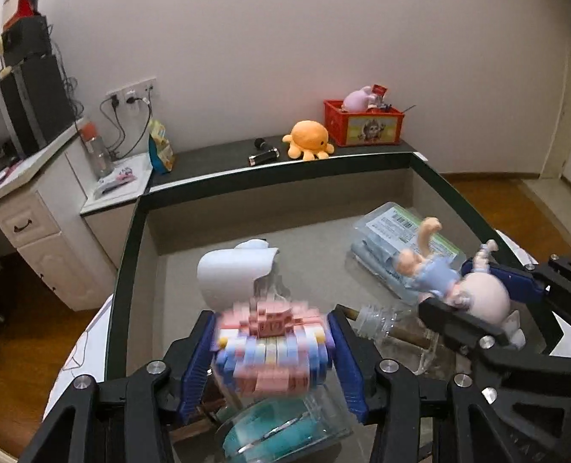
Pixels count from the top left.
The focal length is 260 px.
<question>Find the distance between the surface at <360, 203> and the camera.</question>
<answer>26.5 cm or so.</answer>
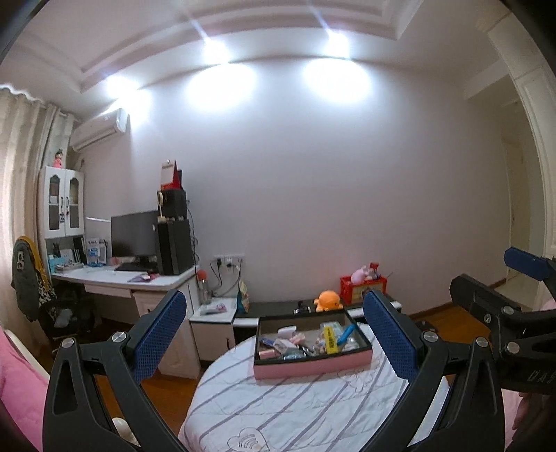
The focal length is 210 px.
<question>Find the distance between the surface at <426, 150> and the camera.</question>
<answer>155.6 cm or so.</answer>
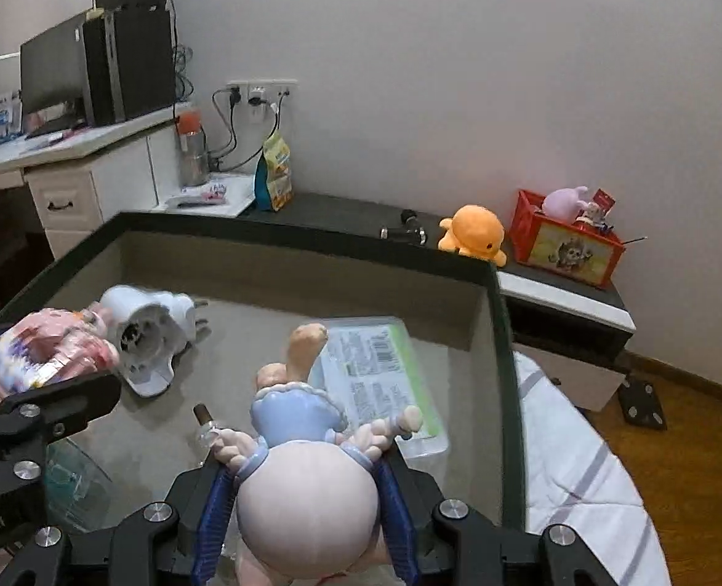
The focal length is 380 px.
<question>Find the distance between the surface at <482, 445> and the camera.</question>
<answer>15.6 cm or so.</answer>
